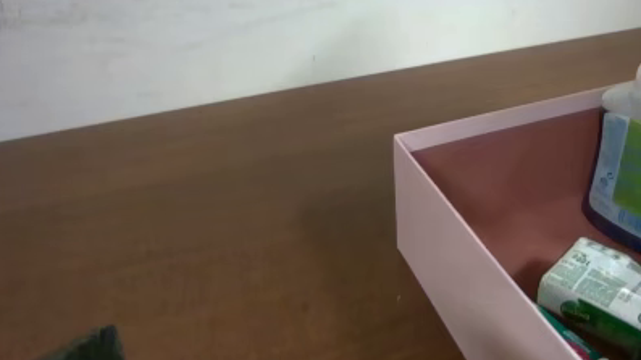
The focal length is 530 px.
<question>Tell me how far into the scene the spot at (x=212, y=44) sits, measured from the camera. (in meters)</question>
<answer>0.594 m from the camera.</answer>
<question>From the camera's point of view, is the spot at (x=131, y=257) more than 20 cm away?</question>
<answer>yes</answer>
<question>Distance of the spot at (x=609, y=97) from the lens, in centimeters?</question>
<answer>It's about 32.3 cm away.</answer>
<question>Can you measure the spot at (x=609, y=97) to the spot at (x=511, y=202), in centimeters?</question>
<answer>approx 10.2 cm</answer>
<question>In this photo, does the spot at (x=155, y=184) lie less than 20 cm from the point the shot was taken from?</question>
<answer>no</answer>
